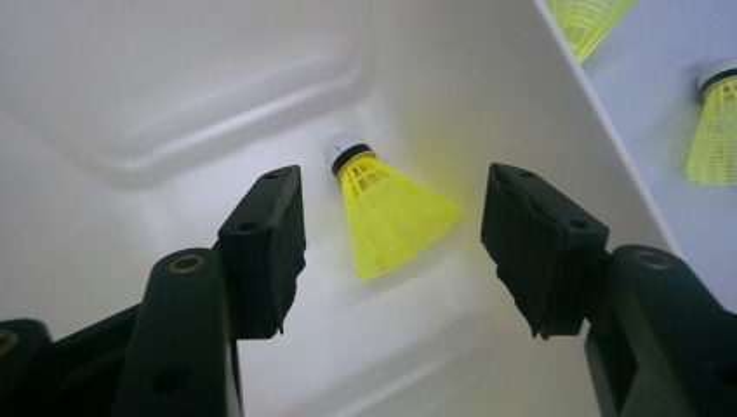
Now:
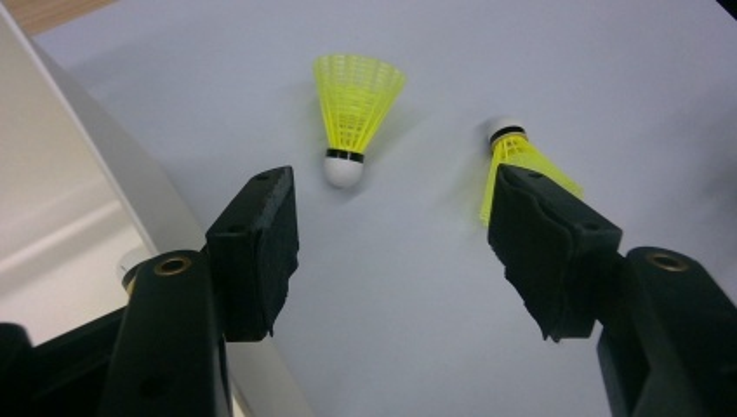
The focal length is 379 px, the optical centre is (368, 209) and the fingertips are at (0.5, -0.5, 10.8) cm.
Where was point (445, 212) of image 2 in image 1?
[640, 154]
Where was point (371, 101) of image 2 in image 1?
[606, 14]
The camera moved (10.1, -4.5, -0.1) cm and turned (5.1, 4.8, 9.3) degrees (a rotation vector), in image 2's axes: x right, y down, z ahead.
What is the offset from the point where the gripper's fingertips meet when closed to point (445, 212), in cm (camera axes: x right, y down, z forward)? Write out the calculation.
Match in image 1: (640, 154)
Lens distortion: small
With the camera's turn undone = (640, 154) rotated by (-5.1, -4.8, -9.3) degrees = (583, 152)
Parallax in x = 583 − 445 = 138 px
Pixels from centre = 583 − 368 = 215 px
Depth = (focal length × move right − pixels from centre × move ahead) ÷ parallax = (379 × 10.1 − 215 × (-0.1)) ÷ 138 = (3827.9 − (-21.5)) ÷ 138 = 3849.4 ÷ 138 = 27.9 cm
Right of the camera = (x − centre x) × depth ÷ focal length = (445 − 368) × 27.9 ÷ 379 = 5.7 cm
Down from the camera = (y − centre y) × depth ÷ focal length = (212 − 209) × 27.9 ÷ 379 = 0.2 cm
Offset = (right, down, depth) − fingertips = (5.7, 0.2, 27.9) − (0.5, -0.5, 10.8) = (5.2, 0.7, 17.1) cm
Between the fingers? no
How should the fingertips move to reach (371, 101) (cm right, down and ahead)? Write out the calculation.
Match in image 1: (606, 14)
Lens distortion: small
With the camera's turn undone = (606, 14) rotated by (-5.1, -4.8, -9.3) degrees = (527, 32)
Parallax in x = 527 − 371 = 156 px
Pixels from centre = 527 − 368 = 159 px
Depth = (focal length × move right − pixels from centre × move ahead) ÷ parallax = (379 × 10.1 − 159 × (-0.1)) ÷ 156 = (3827.9 − (-15.9)) ÷ 156 = 3843.8 ÷ 156 = 24.6 cm
Right of the camera = (x − centre x) × depth ÷ focal length = (371 − 368) × 24.6 ÷ 379 = 0.2 cm
Down from the camera = (y − centre y) × depth ÷ focal length = (101 − 209) × 24.6 ÷ 379 = -7.0 cm
Offset = (right, down, depth) − fingertips = (0.2, -7.0, 24.6) − (0.5, -0.5, 10.8) = (-0.3, -6.5, 13.8) cm
Between the fingers? no
